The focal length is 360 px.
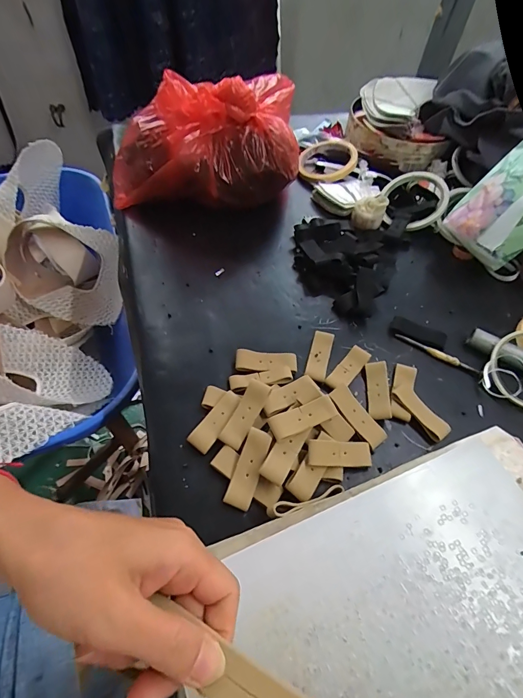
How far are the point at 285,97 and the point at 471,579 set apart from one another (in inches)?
22.64

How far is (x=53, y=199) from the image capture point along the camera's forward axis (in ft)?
2.417

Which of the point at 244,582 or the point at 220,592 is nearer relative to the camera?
the point at 220,592

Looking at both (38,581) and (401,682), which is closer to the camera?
(38,581)

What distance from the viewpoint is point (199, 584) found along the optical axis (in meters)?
0.179

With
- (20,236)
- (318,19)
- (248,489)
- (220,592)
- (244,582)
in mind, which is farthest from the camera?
(318,19)

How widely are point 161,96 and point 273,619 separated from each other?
51.4cm

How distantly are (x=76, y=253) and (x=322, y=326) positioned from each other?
1.452 feet

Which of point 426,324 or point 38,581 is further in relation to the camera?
point 426,324

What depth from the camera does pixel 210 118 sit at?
404 millimetres

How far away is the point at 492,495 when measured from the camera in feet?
0.864

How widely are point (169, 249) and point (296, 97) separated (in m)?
1.217

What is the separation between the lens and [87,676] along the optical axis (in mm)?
309

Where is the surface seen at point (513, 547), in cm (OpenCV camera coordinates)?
(17.1, 13.4, 24.5)

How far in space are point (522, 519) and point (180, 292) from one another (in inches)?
14.58

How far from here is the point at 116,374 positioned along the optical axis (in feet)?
1.792

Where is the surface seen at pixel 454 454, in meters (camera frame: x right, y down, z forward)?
(0.151, 0.082, 0.282)

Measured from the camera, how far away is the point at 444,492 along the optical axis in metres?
0.263

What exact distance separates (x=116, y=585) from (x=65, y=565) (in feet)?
0.076

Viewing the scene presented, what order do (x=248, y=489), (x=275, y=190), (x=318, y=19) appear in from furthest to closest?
(x=318, y=19) → (x=275, y=190) → (x=248, y=489)

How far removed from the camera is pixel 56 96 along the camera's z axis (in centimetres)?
120.8

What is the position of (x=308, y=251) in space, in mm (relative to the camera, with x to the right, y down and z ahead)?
(58, -120, 446)

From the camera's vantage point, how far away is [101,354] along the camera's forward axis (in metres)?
0.568
